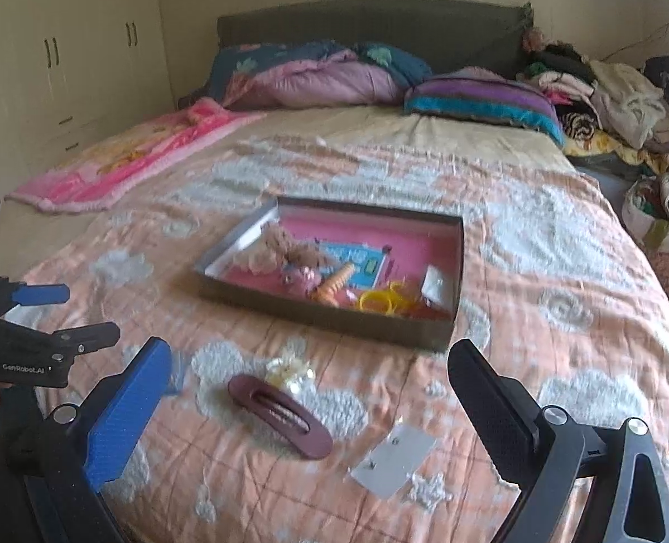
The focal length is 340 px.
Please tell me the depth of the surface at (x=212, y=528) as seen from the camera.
around 20.8 centimeters

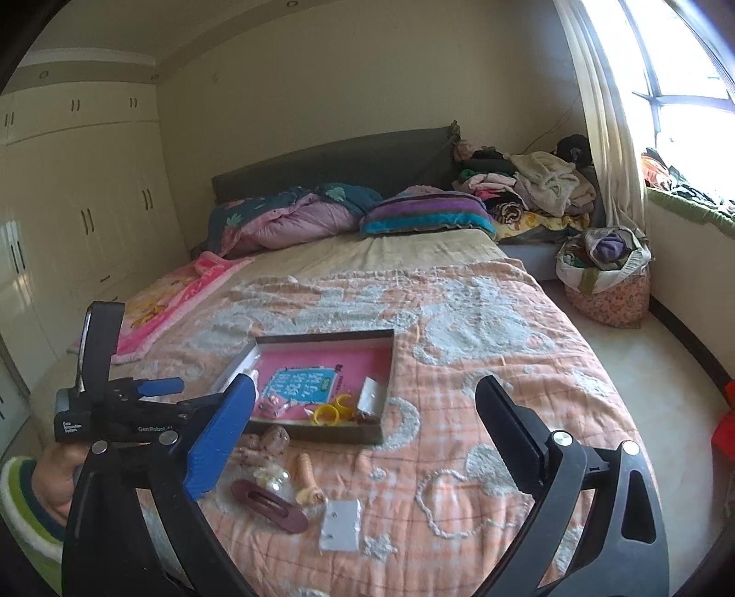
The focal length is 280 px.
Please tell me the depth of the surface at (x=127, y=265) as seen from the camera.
around 191.1 centimeters

